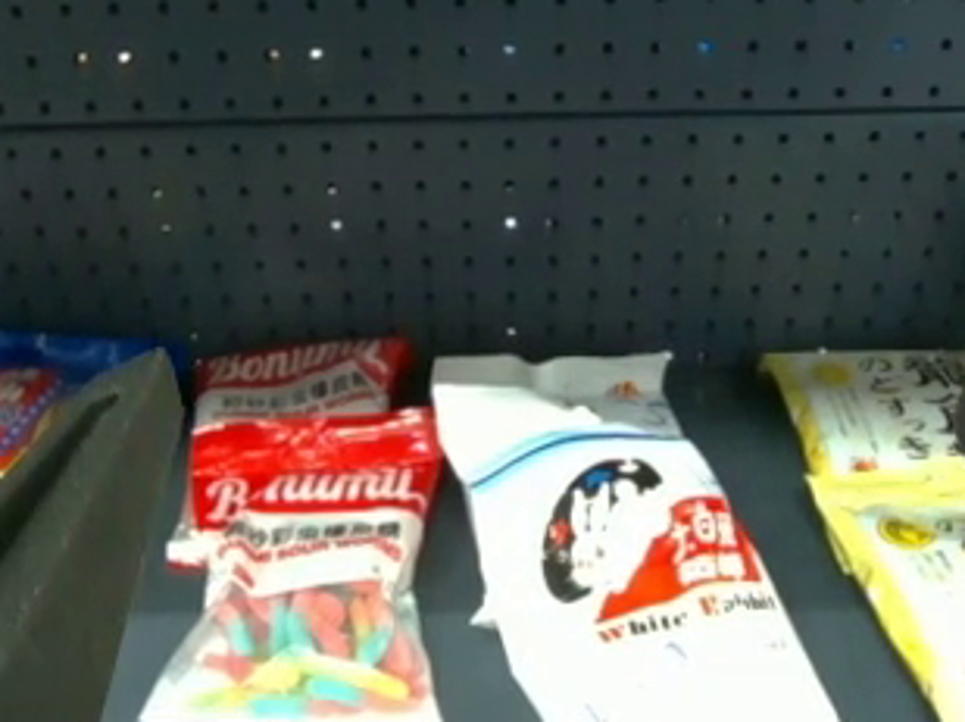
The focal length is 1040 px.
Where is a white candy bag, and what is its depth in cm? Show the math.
Pixel: (657, 657)
Endpoints: (485, 603), (734, 520)
Apparent span = sqrt((734 - 485)^2 + (603 - 520)^2) = 262 px
Physical span: about 12.1 cm
Distance = focal length * physical span / apparent span = 1040 * 12.1 / 262 = 48.0 cm
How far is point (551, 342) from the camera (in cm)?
64.8
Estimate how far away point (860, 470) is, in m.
0.564
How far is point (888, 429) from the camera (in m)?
0.585
